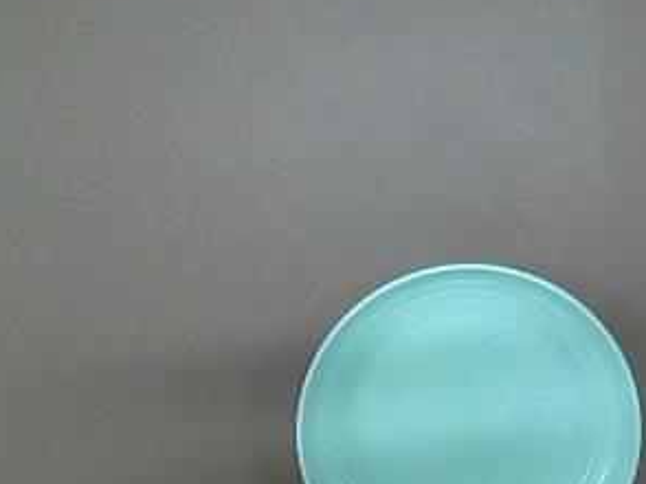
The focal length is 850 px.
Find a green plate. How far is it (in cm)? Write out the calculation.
Position in the image: (471, 403)
Endpoints: (297, 431), (640, 431)
Apparent size = 640 - 297 = 343 px
Real size: about 19.6 cm
Depth = focal length * real size / apparent size = 850 * 19.6 / 343 = 48.6 cm
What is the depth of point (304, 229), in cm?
49.9
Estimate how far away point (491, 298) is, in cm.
49.3
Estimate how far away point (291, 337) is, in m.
0.506
